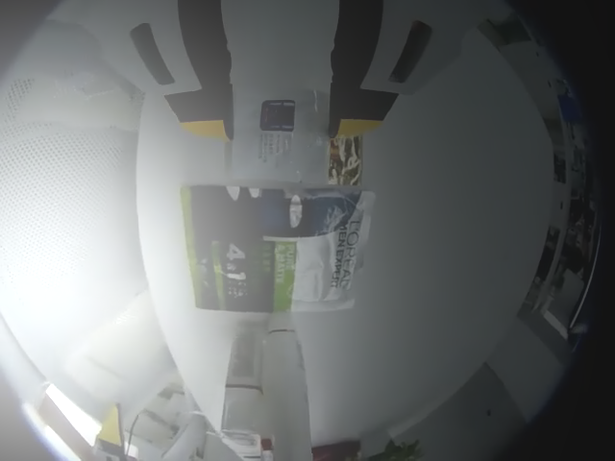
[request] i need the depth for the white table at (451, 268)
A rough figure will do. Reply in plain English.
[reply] The range from the camera to the white table at (451, 268) is 20 cm.
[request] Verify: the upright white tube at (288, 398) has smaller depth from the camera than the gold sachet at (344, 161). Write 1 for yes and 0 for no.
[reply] 1
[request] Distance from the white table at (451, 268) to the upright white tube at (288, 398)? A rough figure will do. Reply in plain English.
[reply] The 3D distance between the upright white tube at (288, 398) and the white table at (451, 268) comes to 24 cm.
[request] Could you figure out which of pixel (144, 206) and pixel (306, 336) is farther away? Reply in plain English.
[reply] Measured from the camera, the farther of pixel (144, 206) and pixel (306, 336) is pixel (306, 336).
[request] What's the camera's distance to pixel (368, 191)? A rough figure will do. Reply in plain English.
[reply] The distance between the lens and pixel (368, 191) is 16 cm.
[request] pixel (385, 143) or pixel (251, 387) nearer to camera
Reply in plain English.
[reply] In this photo, of pixel (385, 143) and pixel (251, 387), the one closer to the camera is pixel (251, 387).
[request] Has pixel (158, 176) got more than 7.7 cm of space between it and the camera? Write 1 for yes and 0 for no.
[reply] 1
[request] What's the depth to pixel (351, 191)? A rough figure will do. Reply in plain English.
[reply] The distance from the camera to pixel (351, 191) is 16 cm.
